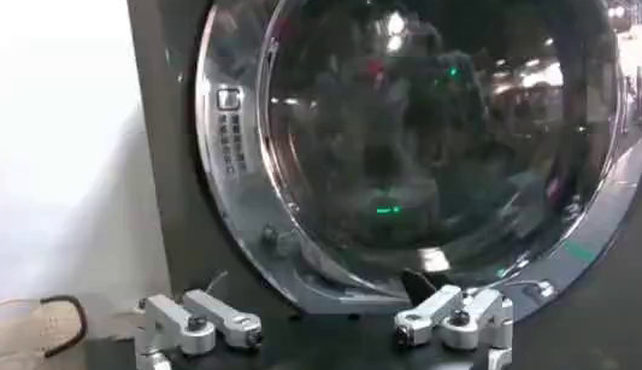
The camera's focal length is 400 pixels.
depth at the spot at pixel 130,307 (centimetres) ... 120
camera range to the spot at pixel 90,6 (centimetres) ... 110
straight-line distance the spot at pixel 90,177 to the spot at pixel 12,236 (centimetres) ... 30
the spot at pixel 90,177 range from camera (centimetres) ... 115
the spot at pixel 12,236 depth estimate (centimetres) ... 114
